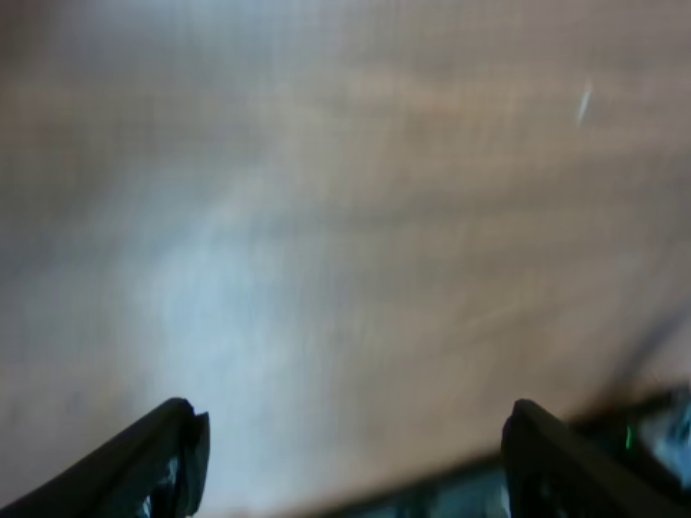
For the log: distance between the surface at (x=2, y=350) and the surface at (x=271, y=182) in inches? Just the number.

6.1

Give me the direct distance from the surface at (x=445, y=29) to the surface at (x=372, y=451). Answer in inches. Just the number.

12.6

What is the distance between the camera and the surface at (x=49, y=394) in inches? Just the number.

9.7

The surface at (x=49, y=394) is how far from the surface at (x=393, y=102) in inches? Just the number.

9.3

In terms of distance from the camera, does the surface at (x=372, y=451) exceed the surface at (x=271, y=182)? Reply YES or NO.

YES

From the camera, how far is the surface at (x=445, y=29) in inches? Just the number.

8.8

